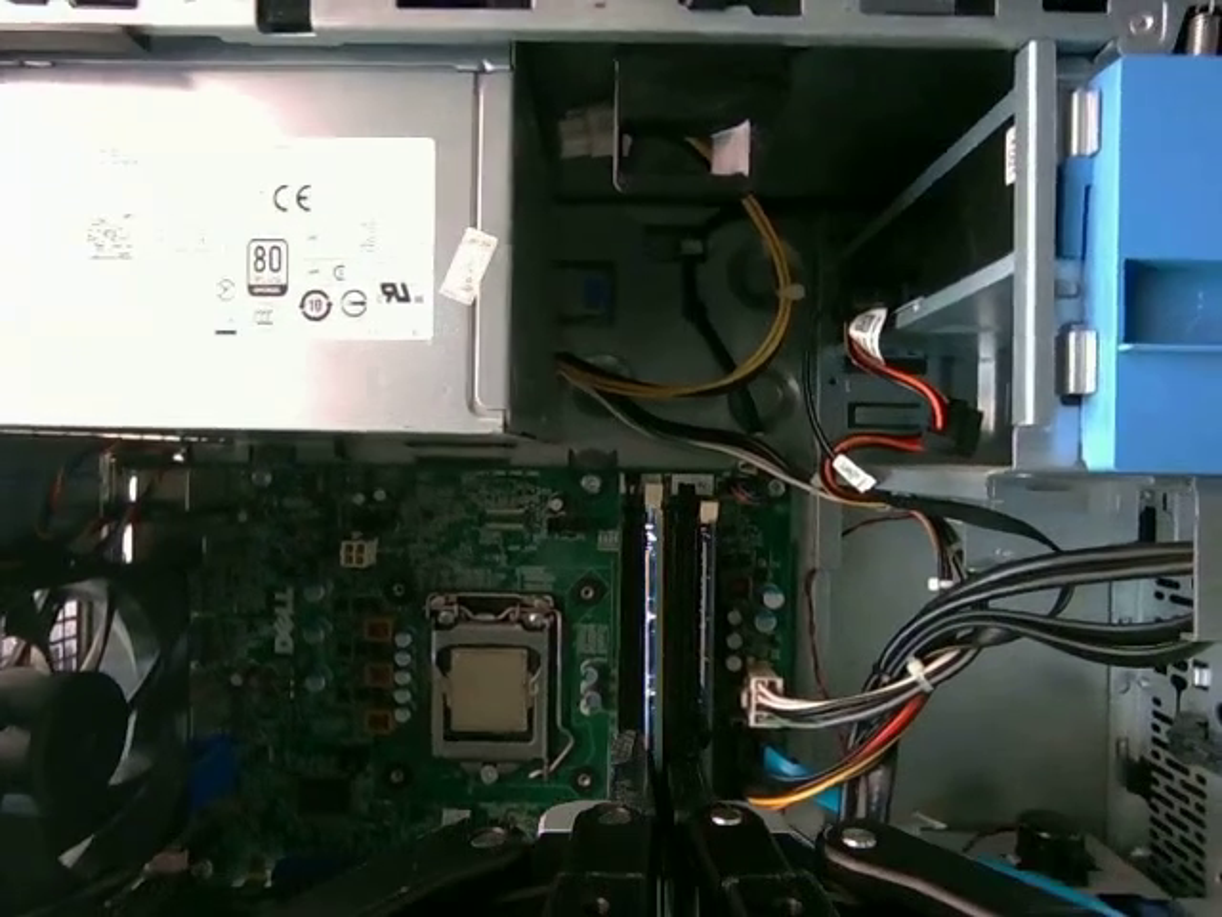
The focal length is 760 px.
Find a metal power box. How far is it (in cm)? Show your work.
Location: (235, 253)
Opposite edges: (256, 63), (256, 430)
Apparent span = 430 - 63 = 367 px
Real span ≈ 7.7 cm
Distance = focal length × real span / apparent span = 760 × 7.7 / 367 = 15.9 cm
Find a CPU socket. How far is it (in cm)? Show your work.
Location: (493, 639)
Opposite edges: (491, 595), (491, 761)
Apparent span = 761 - 595 = 166 px
Real span ≈ 6.5 cm
Distance = focal length × real span / apparent span = 760 × 6.5 / 166 = 29.8 cm
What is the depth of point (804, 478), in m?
0.29
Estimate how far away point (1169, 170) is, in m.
0.14
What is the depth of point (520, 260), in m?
0.17
